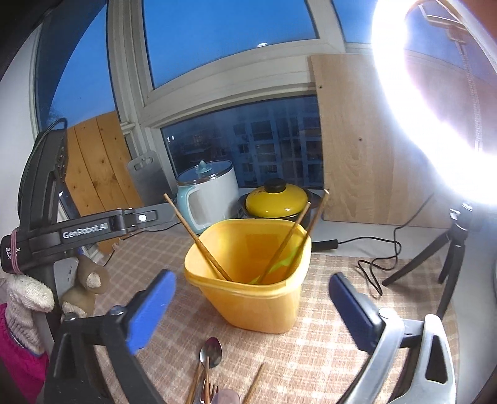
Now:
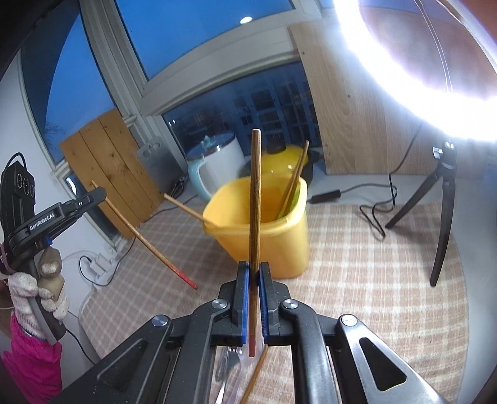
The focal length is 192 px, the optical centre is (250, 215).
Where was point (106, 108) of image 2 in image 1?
[106, 110]
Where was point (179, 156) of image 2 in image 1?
[170, 176]
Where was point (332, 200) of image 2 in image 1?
[328, 251]
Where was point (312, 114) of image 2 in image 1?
[316, 154]
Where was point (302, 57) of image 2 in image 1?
[318, 90]
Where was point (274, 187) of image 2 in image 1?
[272, 235]
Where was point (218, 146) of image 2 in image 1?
[213, 175]
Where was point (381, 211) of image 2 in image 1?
[381, 268]
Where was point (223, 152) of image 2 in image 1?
[217, 181]
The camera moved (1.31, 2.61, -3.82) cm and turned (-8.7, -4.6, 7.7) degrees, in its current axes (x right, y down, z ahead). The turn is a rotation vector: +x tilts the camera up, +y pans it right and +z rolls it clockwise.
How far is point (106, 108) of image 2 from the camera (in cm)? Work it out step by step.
Same point in image 1: (106, 110)
Lens distortion: too large to triangulate
Depth ~ 52.5 cm
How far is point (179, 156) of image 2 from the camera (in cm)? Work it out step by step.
Same point in image 1: (170, 176)
Lens distortion: too large to triangulate
Depth ~ 78.7 cm
